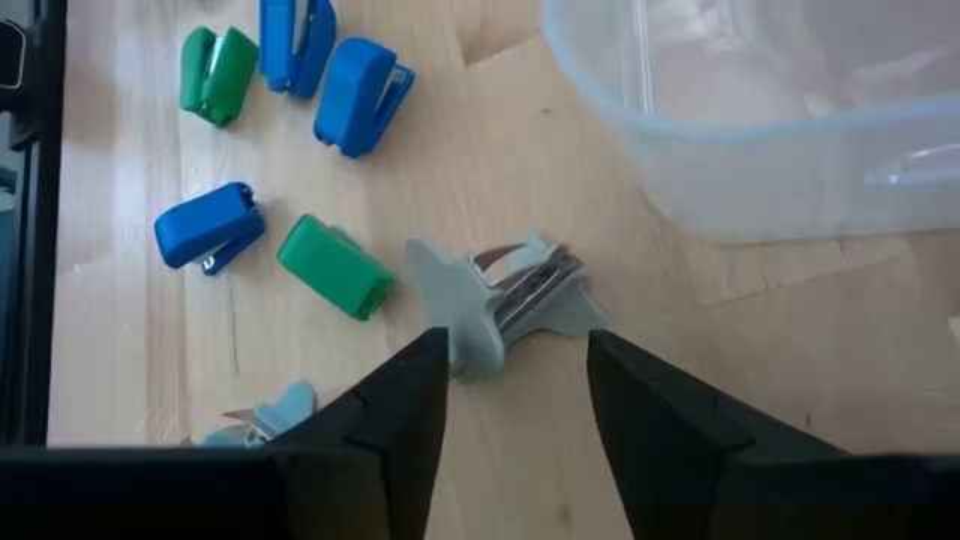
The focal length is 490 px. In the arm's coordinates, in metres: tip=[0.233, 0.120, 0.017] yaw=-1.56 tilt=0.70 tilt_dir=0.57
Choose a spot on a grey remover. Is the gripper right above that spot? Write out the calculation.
Grey remover: at (500, 305)
Spot straight below the gripper: (563, 358)
Gap right in the image ≈ -0.015 m
Gap up in the image ≈ 0.015 m
Image right, in the arm's axes = (cos(yaw), sin(yaw)) = (cos(-1.56), sin(-1.56)) = (0.011, -1.000)
Image up, in the arm's axes = (-sin(yaw), cos(yaw)) = (1.000, 0.011)
Move = gap right × image right + gap up × image up = -0.015 × (0.011, -1.000) + 0.015 × (1.000, 0.011) = (0.015, 0.015) m
New position = tip + move = (0.233, 0.120) + (0.015, 0.015) = (0.248, 0.135) m
Distance to move = √(0.015² + 0.015²) = 0.021 m
Lined up (within 0.02 m)? 0.021 ≥ 0.02, so no
